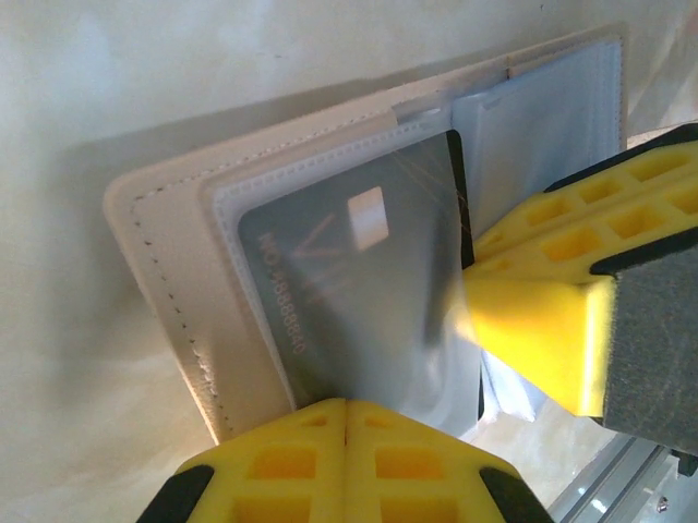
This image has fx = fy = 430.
Q: Work out how far the open card holder located at (165, 251) is from the camera's viewpoint.
A: 71 mm
Q: Check whether the open card holder located at (165, 251) lies right of the TCP. Write 1 for yes and 0 for no.
A: 0
